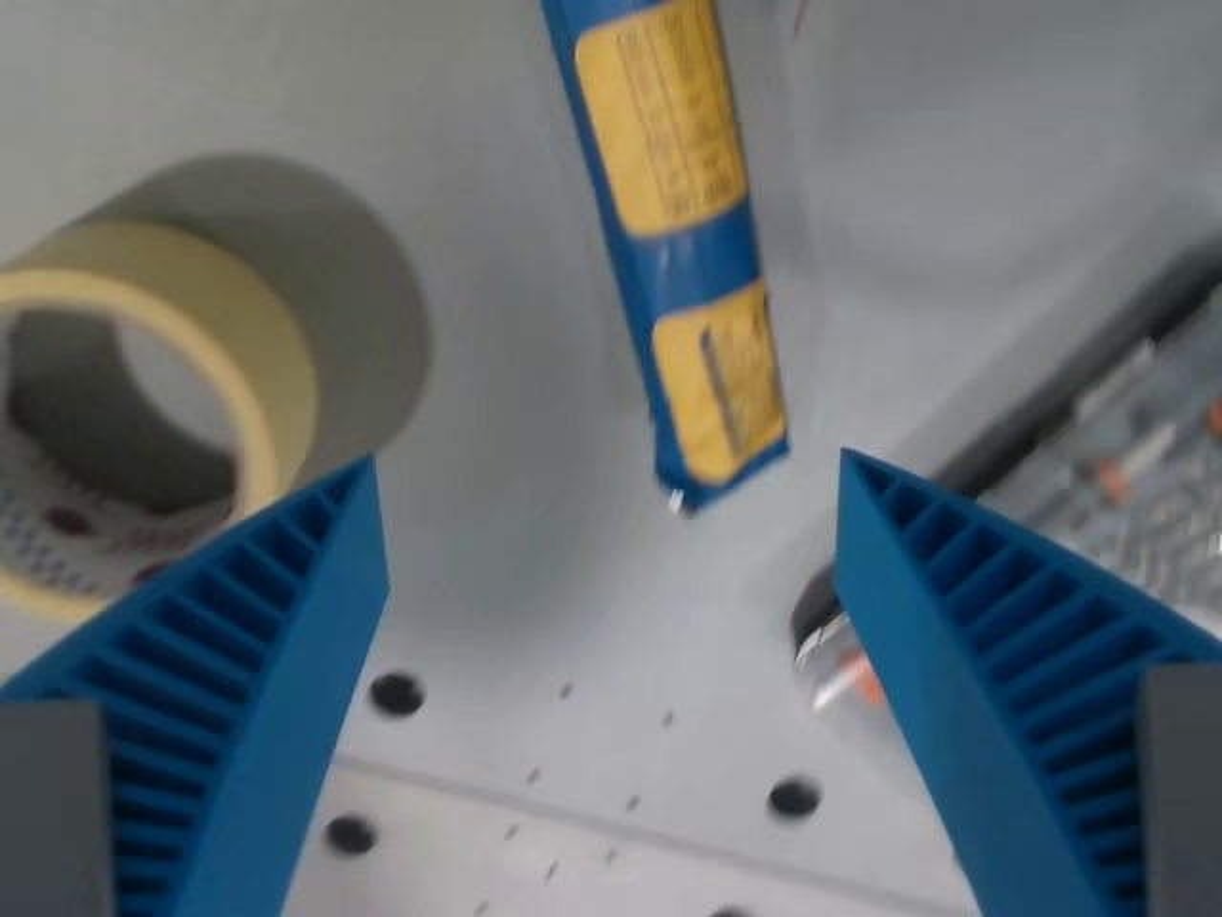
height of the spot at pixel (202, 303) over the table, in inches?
The spot at pixel (202, 303) is 1.4 inches above the table.
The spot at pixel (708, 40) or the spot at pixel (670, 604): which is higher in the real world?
The one that's higher is the spot at pixel (708, 40).
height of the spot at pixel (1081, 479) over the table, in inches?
The spot at pixel (1081, 479) is 0.6 inches above the table.
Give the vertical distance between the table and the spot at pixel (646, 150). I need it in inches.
The spot at pixel (646, 150) is 1.2 inches above the table.
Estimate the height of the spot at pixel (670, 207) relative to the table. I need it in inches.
The spot at pixel (670, 207) is 1.2 inches above the table.
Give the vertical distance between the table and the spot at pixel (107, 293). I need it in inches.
Relative to the table, the height of the spot at pixel (107, 293) is 2.0 inches.
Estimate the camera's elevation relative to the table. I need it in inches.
The lens's height over the table is 12.4 inches.
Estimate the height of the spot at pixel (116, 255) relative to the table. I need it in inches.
Relative to the table, the height of the spot at pixel (116, 255) is 1.3 inches.
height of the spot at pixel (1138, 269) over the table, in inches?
The spot at pixel (1138, 269) is 0.0 inches above the table.
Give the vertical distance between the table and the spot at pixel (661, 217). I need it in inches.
Relative to the table, the height of the spot at pixel (661, 217) is 1.1 inches.
